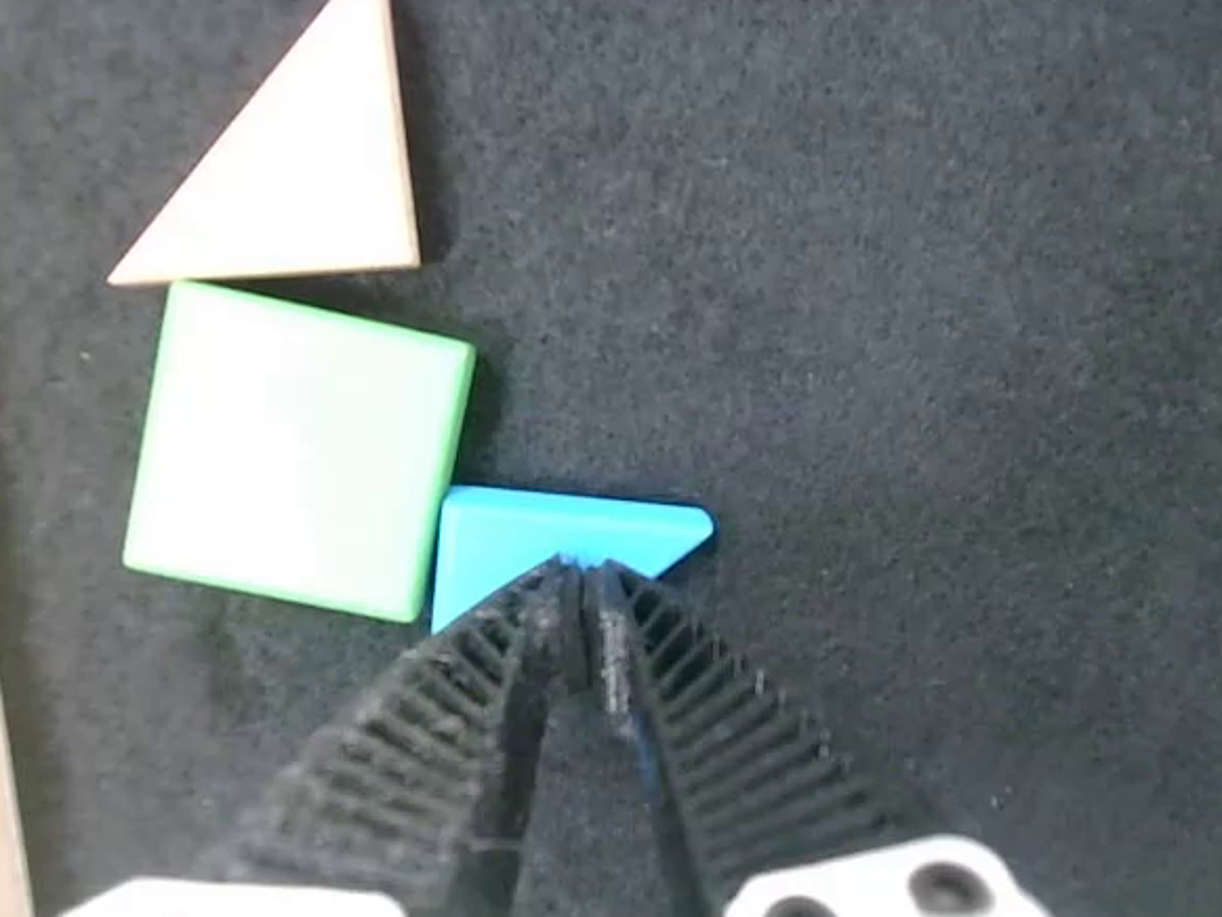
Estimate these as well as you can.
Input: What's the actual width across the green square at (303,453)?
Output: approximately 3.7 cm
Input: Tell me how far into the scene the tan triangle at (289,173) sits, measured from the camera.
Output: approximately 11.7 cm
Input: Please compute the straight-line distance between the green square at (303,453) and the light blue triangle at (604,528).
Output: approximately 3.9 cm
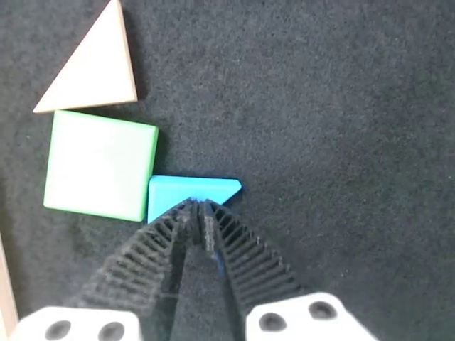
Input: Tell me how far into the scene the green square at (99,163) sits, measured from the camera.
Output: approximately 11.8 cm
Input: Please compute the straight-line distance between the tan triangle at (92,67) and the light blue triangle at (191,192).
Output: approximately 5.8 cm
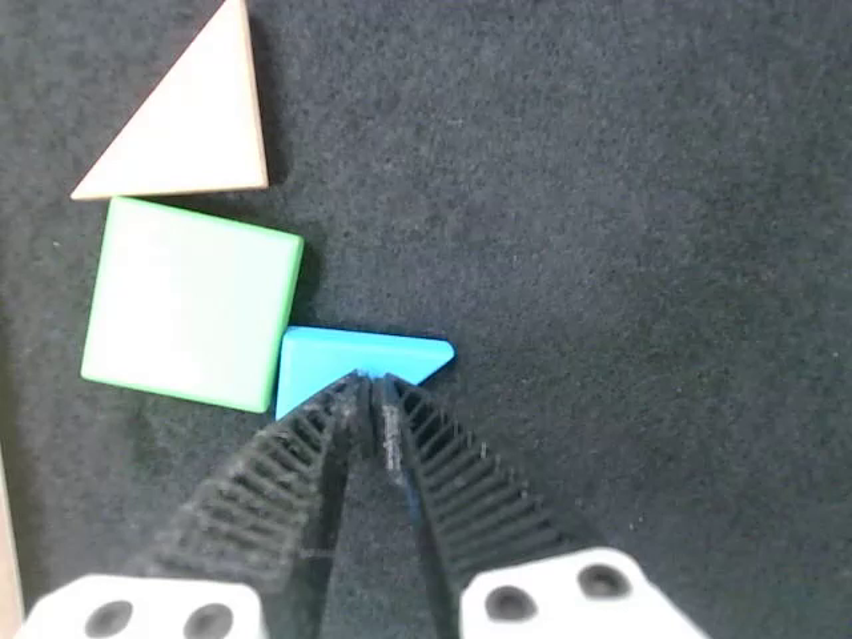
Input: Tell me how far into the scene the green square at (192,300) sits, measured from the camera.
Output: approximately 11.7 cm
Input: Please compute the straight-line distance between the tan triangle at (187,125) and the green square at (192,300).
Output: approximately 3.4 cm
